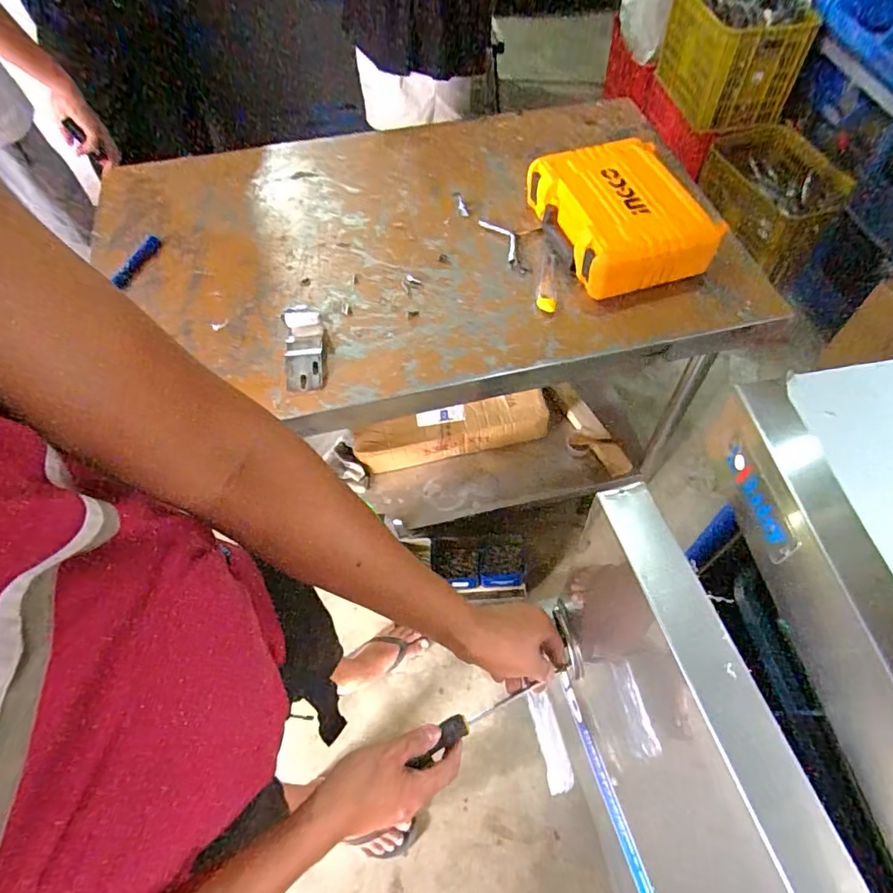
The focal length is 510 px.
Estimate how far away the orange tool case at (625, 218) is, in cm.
91.4
